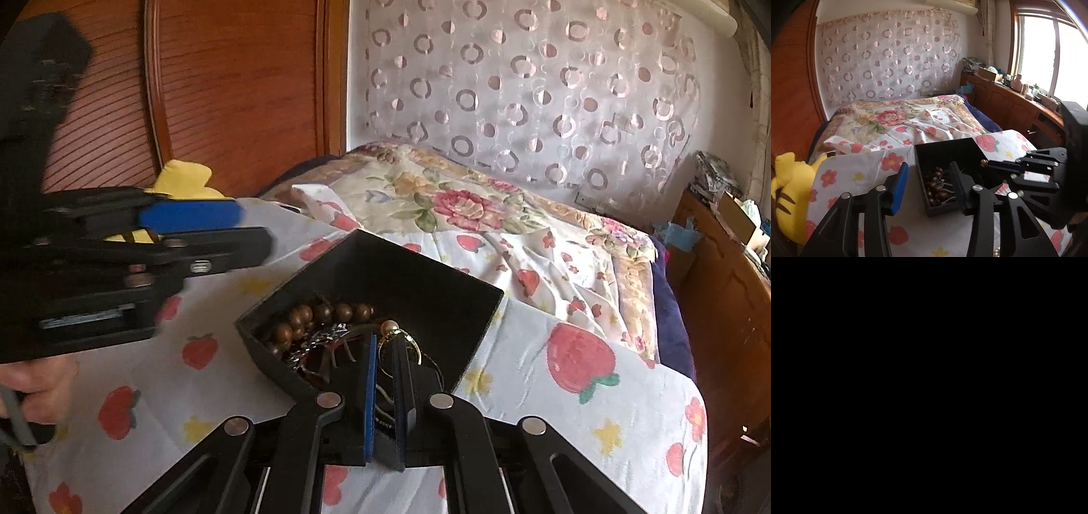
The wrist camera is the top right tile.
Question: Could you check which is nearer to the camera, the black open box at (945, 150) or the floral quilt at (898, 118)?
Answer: The black open box, by the look of it.

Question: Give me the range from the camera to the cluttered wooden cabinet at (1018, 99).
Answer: That's 105.8 centimetres.

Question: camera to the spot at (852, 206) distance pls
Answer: The spot at (852, 206) sits about 5.4 centimetres away.

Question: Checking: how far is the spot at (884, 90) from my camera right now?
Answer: 174.3 centimetres or so.

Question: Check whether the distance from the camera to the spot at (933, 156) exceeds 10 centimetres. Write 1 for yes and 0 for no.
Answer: 1

